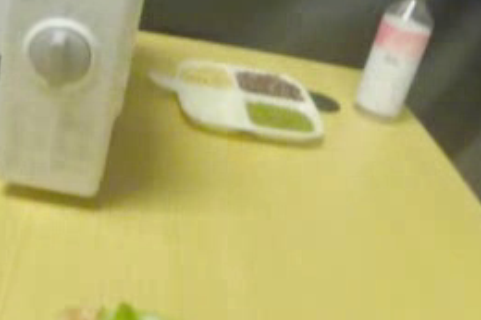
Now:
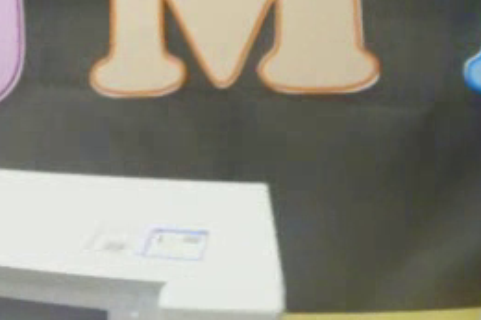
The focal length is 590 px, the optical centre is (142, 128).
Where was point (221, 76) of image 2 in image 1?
out of view
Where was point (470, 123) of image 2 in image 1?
out of view
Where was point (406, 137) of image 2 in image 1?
out of view
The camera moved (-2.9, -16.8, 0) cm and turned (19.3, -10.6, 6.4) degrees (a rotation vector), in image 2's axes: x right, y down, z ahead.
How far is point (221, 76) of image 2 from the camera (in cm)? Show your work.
Match in image 1: out of view, so can't triangulate
Estimated depth ≈ 72.6 cm
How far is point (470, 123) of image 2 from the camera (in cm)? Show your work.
Match in image 1: out of view, so can't triangulate
Estimated depth ≈ 67.8 cm
